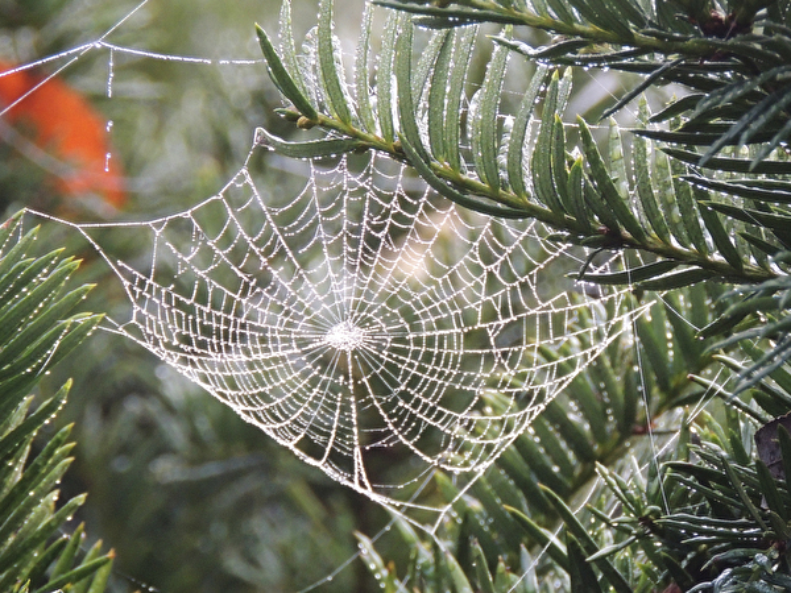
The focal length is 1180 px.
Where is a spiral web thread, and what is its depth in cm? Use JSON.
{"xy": [367, 323], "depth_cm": 26.8}
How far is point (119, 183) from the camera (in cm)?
30.0
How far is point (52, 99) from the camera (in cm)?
29.7
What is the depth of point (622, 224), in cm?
14.5
